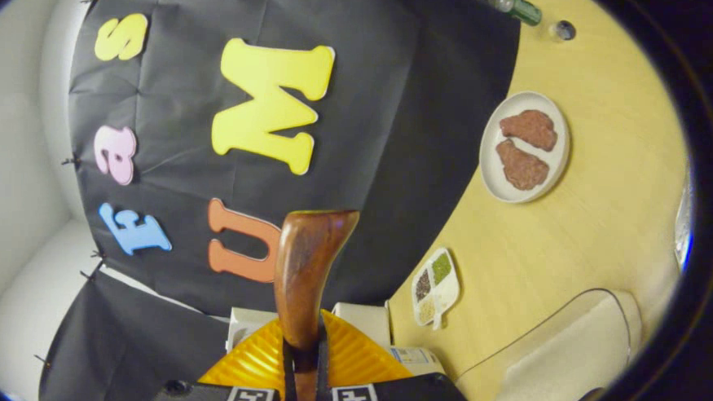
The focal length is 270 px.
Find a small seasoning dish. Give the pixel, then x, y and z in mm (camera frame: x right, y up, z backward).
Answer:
(436, 287), at (190, -217, -545)

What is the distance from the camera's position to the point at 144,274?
2.644ft

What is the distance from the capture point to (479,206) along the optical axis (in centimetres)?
49.8

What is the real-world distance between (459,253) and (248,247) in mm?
612

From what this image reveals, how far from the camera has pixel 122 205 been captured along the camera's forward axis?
2.239 feet

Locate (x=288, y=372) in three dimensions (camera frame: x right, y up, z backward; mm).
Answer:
(-21, -73, -75)

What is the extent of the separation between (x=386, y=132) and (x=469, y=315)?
486mm

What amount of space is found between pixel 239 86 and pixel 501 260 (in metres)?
0.716

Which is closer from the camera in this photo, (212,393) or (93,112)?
(212,393)

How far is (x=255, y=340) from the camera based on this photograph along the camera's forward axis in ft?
0.317

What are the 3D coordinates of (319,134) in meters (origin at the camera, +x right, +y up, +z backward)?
(-0.087, 0.183, -0.619)

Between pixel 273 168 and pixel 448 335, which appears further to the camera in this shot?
pixel 273 168

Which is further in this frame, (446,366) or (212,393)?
(446,366)

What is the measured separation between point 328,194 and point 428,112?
0.350m

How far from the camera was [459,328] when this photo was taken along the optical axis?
1.372 feet

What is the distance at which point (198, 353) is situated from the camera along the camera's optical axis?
708mm

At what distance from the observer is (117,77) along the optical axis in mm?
476

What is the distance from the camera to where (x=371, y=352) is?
94 millimetres
